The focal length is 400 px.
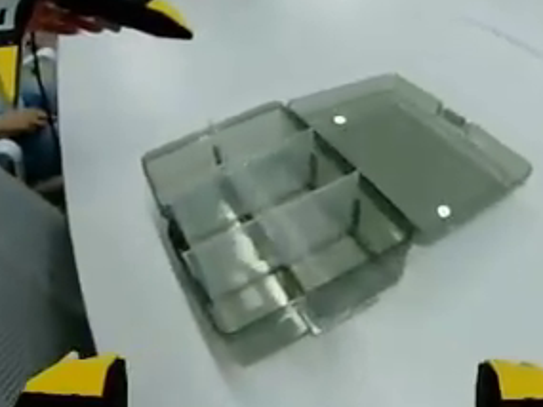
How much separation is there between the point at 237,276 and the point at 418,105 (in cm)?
20.4

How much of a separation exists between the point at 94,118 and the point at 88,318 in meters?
0.264

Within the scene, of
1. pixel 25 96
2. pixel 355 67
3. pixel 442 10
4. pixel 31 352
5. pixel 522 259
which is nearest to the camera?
pixel 31 352

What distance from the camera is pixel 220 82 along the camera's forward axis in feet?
1.431

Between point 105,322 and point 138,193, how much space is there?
12.1cm

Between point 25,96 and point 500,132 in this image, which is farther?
point 25,96

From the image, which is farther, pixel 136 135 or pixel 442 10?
pixel 442 10

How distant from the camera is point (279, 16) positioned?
1.860 feet

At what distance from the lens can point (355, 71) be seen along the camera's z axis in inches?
16.47

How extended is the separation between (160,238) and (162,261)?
0.85 inches

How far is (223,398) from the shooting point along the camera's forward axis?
0.662ft

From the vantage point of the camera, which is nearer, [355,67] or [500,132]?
[500,132]

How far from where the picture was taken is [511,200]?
0.266m

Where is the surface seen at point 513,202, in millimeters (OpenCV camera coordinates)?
(180, 1, 263)

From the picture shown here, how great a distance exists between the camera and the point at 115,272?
0.889 feet

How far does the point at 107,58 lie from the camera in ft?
1.819

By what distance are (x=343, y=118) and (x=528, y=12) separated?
1.632ft

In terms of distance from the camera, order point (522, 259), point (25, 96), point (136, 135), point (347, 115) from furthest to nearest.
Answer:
point (25, 96) → point (136, 135) → point (347, 115) → point (522, 259)

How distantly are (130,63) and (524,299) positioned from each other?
1.763 ft

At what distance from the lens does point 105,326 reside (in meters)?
0.242

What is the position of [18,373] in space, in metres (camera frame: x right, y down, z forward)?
(-0.151, 0.101, 0.189)

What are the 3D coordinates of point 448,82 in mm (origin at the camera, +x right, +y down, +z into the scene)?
(187, -128, 385)

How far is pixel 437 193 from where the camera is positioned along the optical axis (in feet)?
0.813
